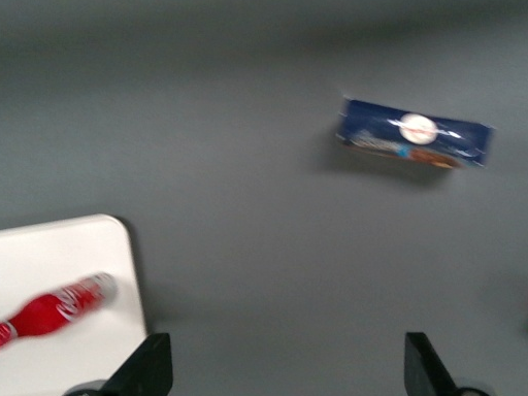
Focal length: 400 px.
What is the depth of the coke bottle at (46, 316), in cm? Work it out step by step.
Real size ~ 4.4 cm
Edges: (38, 296), (52, 331)
Apparent size = sqrt((52 - 38)**2 + (331 - 296)**2) = 38 px
Depth = focal length * real size / apparent size = 400 * 4.4 / 38 = 46.3 cm
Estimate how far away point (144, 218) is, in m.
0.552
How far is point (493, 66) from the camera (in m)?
0.505
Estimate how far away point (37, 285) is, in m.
0.569
